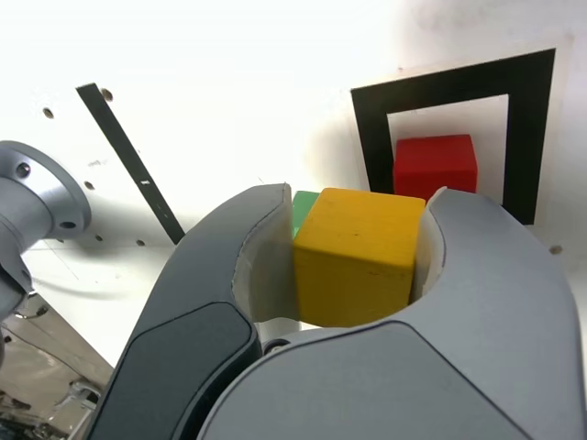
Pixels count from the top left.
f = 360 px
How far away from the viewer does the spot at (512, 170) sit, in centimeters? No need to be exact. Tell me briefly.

Along the camera's viewing axis, the spot at (512, 170) is 21 centimeters out.

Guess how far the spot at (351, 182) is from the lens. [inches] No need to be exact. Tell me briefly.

The spot at (351, 182) has a depth from the camera of 9 inches.

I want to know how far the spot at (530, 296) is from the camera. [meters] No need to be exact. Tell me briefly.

Looking through the camera, the spot at (530, 296) is about 0.07 meters away.

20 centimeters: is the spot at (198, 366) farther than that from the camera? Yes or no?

No.

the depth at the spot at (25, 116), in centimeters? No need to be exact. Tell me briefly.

Along the camera's viewing axis, the spot at (25, 116) is 28 centimeters out.

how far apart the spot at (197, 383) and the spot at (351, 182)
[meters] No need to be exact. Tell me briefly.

The estimated distance from the spot at (351, 182) to the spot at (197, 383) is 0.20 meters.

